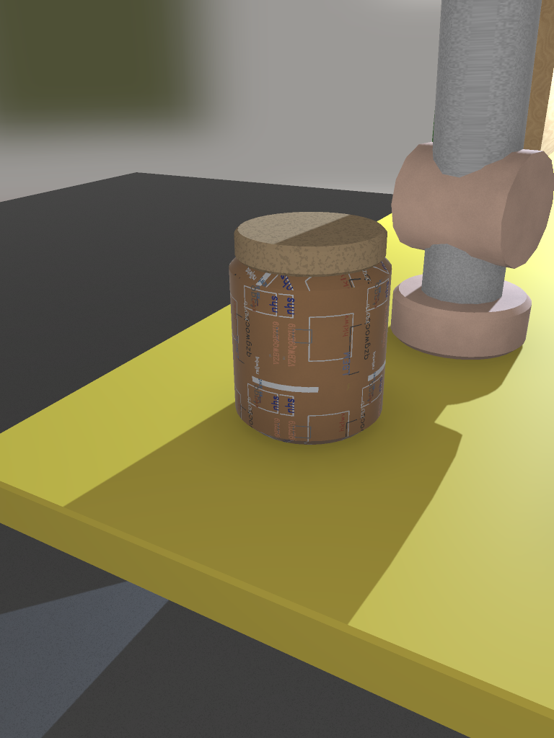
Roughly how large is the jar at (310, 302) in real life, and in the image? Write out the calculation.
True size ≈ 13.0 cm
Edges: (310, 212), (310, 444)
Apparent size = 444 - 212 = 232 px
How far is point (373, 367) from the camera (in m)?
0.336
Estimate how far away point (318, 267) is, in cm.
30.1
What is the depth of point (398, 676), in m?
0.231
